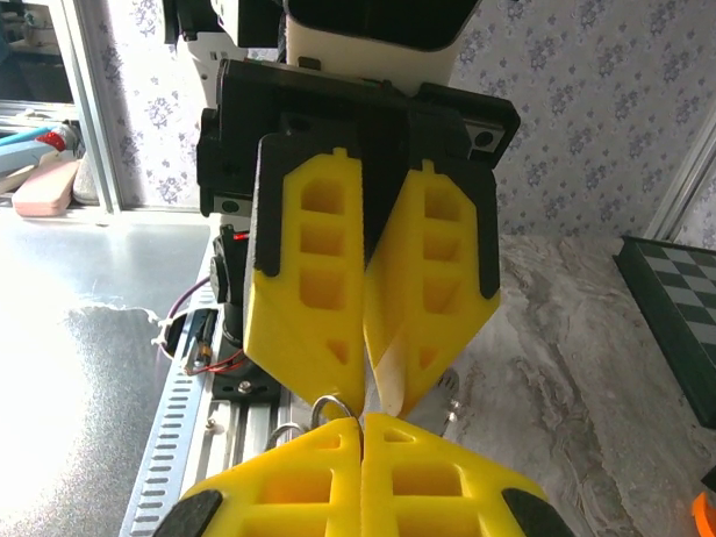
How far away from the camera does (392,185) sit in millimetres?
141

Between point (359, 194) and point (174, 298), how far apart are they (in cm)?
52.8

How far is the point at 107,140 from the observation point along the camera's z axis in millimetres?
680

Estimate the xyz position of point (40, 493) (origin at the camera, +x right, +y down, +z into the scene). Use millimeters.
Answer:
(-261, 185, 369)

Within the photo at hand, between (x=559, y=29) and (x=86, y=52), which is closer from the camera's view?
(x=86, y=52)

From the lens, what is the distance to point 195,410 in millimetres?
449

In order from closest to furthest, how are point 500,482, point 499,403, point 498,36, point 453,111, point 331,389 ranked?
1. point 500,482
2. point 331,389
3. point 453,111
4. point 499,403
5. point 498,36

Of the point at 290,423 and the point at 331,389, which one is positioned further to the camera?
the point at 290,423

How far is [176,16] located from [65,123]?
70.7cm

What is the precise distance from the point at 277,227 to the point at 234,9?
171 millimetres

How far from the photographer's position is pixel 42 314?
53.5 cm

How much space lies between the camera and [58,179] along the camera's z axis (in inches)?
29.47

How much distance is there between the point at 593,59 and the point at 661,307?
1.290 feet

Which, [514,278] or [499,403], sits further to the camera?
[514,278]

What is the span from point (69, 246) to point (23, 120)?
524mm

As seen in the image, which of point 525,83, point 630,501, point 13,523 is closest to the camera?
point 13,523

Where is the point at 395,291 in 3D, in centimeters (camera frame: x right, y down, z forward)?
(1.0, 0.6, 11.9)

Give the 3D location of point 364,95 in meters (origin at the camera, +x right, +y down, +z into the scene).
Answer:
(0.002, -0.049, 0.128)

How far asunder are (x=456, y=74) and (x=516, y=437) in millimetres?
526

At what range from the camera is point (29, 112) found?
1.015 metres

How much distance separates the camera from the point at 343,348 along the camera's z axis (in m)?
0.103

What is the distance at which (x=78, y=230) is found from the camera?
685 millimetres

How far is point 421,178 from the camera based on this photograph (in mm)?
119
